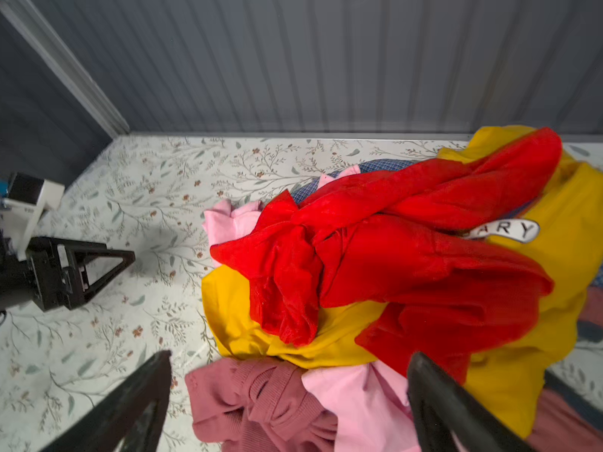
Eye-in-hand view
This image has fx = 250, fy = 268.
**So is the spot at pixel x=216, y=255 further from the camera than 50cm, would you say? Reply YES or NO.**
NO

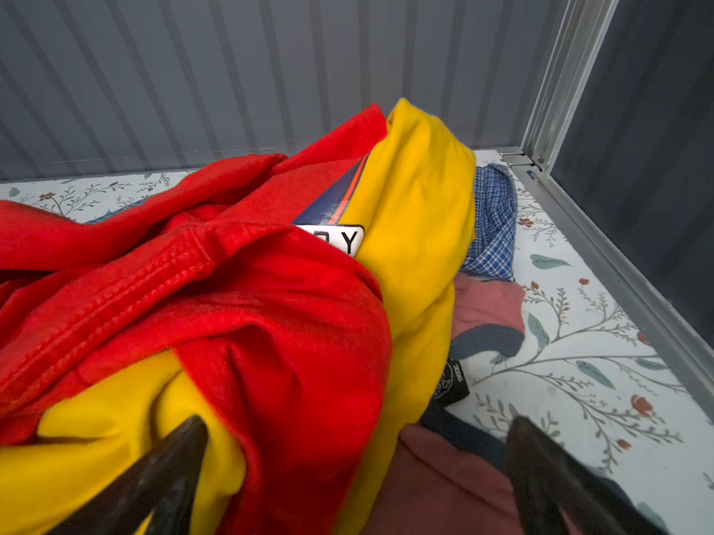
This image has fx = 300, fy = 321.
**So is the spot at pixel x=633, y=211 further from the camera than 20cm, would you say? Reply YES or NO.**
YES

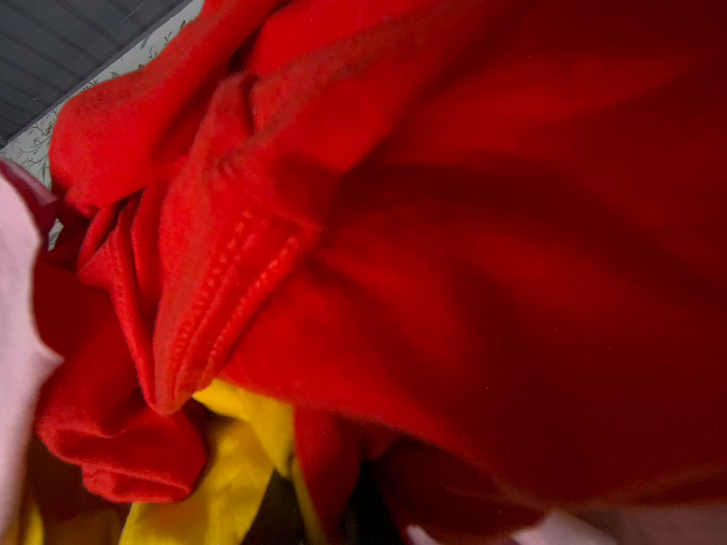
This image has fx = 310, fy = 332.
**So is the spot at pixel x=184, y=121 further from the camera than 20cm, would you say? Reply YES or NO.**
NO

